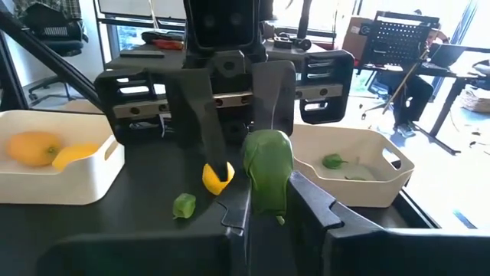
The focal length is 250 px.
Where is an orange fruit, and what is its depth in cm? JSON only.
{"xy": [33, 146], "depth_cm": 37.6}
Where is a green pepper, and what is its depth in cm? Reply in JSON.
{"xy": [184, 202], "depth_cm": 34.0}
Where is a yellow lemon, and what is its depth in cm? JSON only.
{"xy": [73, 152], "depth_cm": 36.6}
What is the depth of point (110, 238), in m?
0.035
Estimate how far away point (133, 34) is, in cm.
282.1
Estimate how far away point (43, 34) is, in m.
2.435
